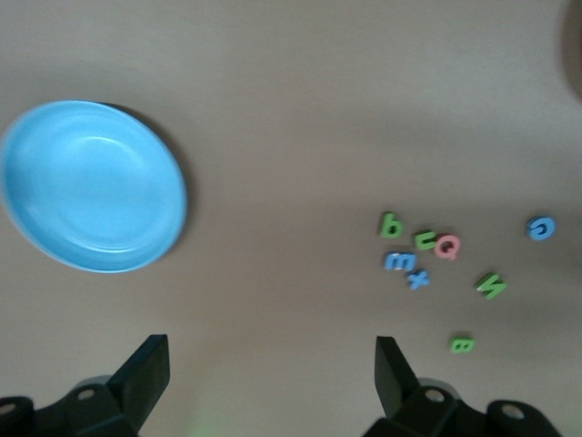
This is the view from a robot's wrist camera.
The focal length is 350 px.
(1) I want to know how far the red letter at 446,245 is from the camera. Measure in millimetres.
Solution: Along the camera's viewing axis, the red letter at 446,245 is 461 millimetres out.
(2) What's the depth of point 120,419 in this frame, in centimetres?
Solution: The depth of point 120,419 is 8.7 centimetres.
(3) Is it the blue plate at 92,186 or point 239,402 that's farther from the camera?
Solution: Comparing the blue plate at 92,186 with point 239,402, the object at greater depth is point 239,402.
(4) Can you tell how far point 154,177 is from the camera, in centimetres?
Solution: From the lens, point 154,177 is about 40.6 centimetres away.
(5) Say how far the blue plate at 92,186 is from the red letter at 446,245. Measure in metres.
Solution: Between the blue plate at 92,186 and the red letter at 446,245, the distance is 0.445 metres.
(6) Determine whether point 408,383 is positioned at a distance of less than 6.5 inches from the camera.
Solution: Yes.
